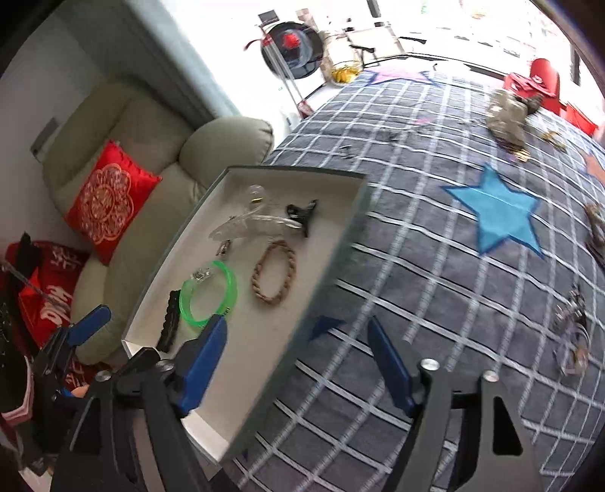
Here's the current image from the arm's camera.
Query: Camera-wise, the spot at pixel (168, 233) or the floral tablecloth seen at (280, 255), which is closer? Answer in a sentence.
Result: There isn't a floral tablecloth in this view.
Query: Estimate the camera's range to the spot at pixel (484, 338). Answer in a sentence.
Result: It's 5 inches away.
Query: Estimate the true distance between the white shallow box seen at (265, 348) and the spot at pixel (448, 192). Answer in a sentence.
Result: That's roughly 9 inches.
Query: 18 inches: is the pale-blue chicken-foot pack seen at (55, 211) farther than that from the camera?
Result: There isn't a pale-blue chicken-foot pack in this view.
